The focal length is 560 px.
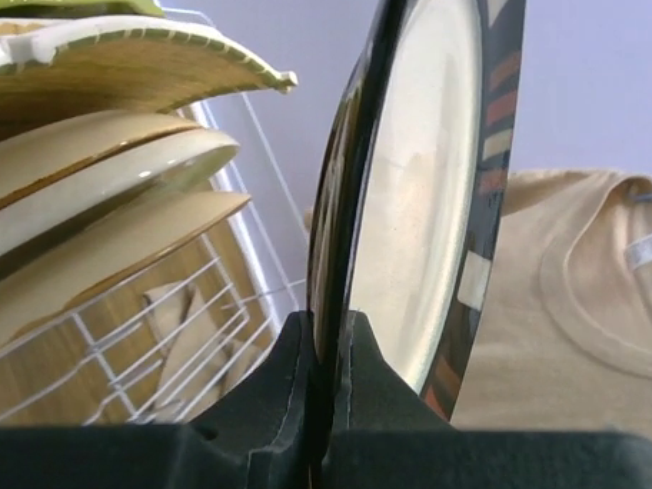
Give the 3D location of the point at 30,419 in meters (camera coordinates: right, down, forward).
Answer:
(-0.198, 0.118, 0.383)

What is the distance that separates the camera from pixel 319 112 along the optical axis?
0.649 m

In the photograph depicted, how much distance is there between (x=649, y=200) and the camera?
0.426 meters

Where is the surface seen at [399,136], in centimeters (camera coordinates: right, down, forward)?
(2.5, -3.6, 18.6)

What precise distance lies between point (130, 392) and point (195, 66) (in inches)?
11.02

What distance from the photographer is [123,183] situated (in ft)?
0.763

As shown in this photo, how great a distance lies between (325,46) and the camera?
63.5 cm

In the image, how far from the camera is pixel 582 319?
352mm

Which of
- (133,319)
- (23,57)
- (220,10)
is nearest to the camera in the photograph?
(23,57)

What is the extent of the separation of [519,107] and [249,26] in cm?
32.4

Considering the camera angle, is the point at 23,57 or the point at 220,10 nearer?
the point at 23,57

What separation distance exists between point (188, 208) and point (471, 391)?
212 mm

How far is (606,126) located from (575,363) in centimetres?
31.8

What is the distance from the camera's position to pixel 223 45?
11.29 inches

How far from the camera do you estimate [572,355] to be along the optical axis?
334 millimetres

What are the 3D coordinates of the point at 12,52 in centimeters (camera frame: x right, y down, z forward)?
(-9.0, -5.5, 16.5)

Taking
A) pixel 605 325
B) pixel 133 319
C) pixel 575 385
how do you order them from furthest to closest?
pixel 133 319 → pixel 605 325 → pixel 575 385

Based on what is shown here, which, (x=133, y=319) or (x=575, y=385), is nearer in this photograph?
(x=575, y=385)

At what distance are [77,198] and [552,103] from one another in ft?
1.600

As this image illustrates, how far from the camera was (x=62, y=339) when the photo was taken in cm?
42.3

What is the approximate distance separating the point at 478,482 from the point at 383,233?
159mm

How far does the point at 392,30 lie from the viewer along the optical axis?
105 millimetres

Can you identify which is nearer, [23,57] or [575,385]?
[23,57]
